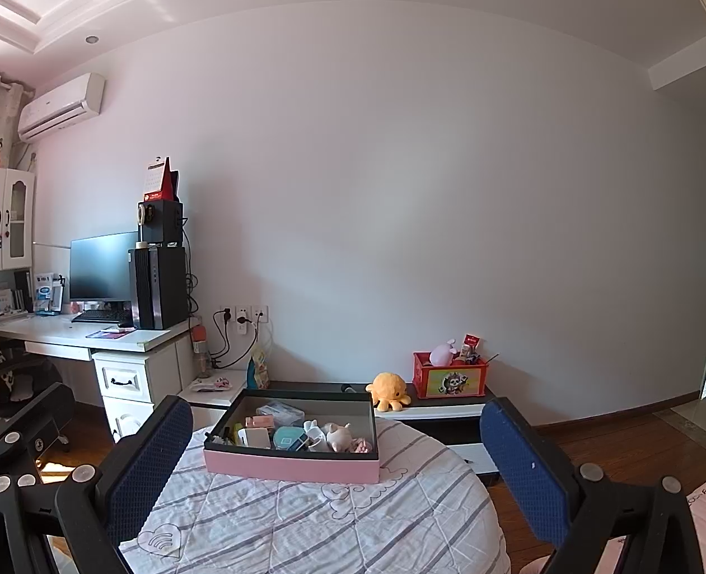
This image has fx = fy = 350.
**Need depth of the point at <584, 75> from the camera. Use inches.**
62.0

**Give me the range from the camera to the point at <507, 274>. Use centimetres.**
167.8

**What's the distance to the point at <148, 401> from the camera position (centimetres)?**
116.7

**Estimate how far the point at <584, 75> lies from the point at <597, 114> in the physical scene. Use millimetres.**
296

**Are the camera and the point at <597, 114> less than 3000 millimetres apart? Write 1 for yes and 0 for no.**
1

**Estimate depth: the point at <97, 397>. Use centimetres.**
177.6

